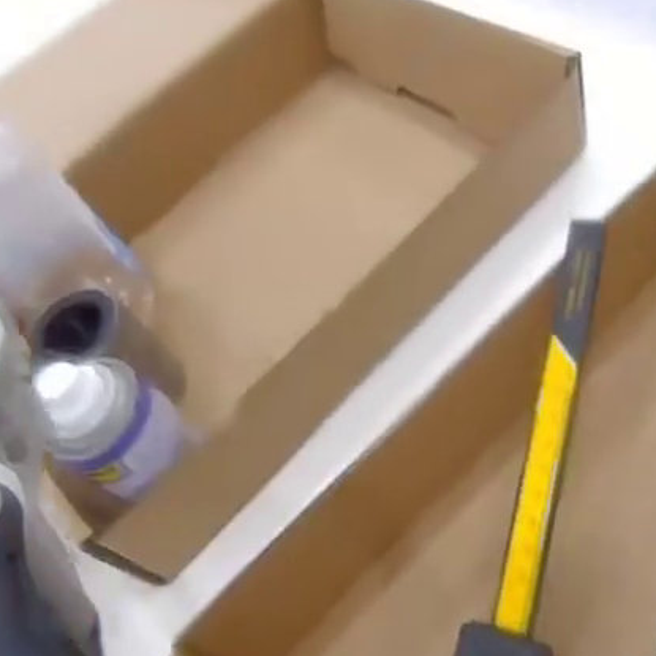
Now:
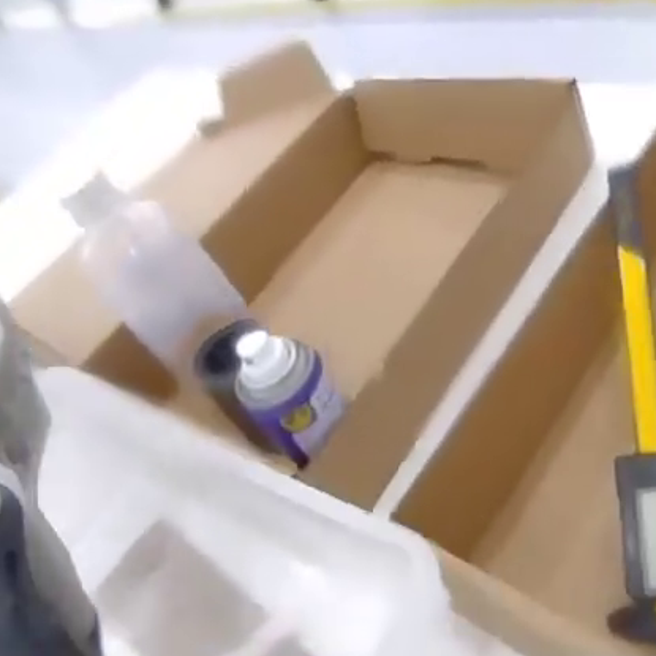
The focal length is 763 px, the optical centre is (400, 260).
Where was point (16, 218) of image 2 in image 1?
out of view
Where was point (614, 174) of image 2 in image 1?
[579, 226]
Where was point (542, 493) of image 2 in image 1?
[388, 598]
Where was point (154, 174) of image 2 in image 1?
[97, 9]
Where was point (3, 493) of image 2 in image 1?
on the gripper
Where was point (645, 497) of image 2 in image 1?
out of view
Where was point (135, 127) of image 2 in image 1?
out of view
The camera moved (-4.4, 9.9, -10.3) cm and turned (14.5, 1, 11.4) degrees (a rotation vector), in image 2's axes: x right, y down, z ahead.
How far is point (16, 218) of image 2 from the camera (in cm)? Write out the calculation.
Match in image 1: out of view, so can't triangulate
Depth ≈ 88.9 cm
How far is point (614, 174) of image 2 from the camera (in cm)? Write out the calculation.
Match in image 1: (579, 226)
Lens distortion: small
Without the rotation = (579, 226) rotated by (-14.5, -1, -11.4) degrees = (577, 386)
Shift in y = 386 - 174 = 212 px
Pixels from centre = 386 - 260 = 126 px
Depth = (focal length × move down - pixels from centre × move ahead) / shift = (763 × 9.9 - 126 × (-10.3)) / 212 = (7553.7 - (-1297.8)) / 212 = 8851.5 / 212 = 41.8 cm
